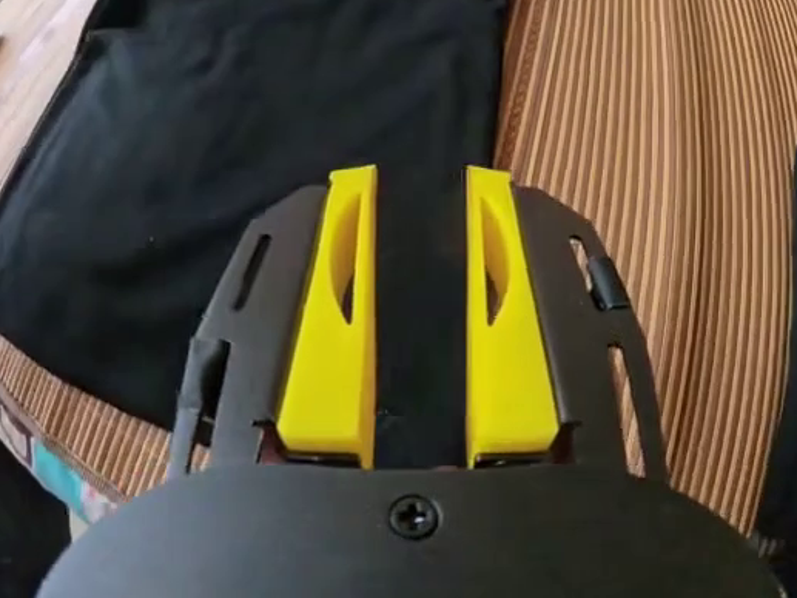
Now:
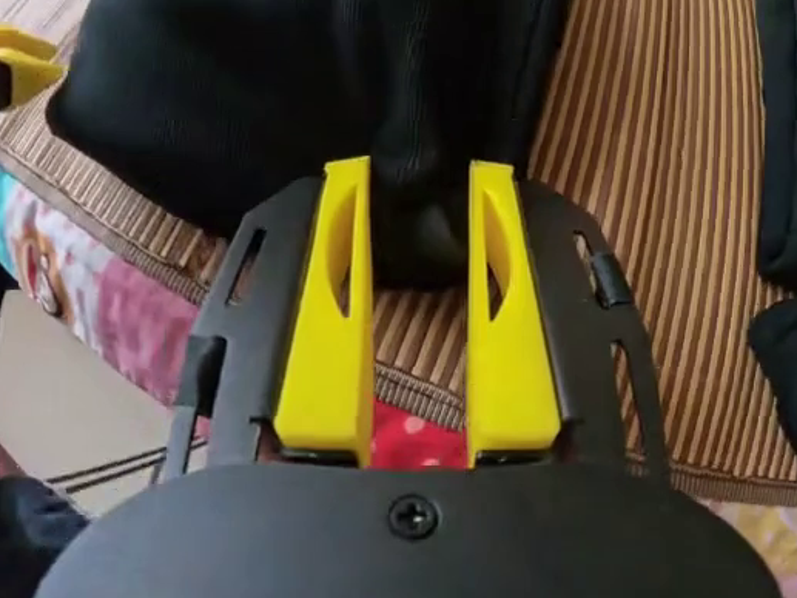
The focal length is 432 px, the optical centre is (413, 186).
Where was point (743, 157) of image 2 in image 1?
[762, 423]
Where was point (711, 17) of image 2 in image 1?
[745, 255]
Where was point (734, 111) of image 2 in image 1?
[759, 374]
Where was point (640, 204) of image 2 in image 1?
hidden
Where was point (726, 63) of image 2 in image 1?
[757, 317]
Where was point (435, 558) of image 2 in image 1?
on the gripper
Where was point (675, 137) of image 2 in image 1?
[697, 426]
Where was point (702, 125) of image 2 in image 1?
[724, 404]
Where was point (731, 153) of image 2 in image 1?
[750, 424]
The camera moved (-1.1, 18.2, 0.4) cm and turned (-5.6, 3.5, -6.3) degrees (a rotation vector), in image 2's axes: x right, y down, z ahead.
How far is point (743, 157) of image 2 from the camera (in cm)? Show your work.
Match in image 1: (762, 423)
Lens distortion: too large to triangulate
Estimated depth ~ 23.7 cm
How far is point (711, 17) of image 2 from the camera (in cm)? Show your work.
Match in image 1: (745, 255)
Lens distortion: too large to triangulate
Estimated depth ~ 27.9 cm
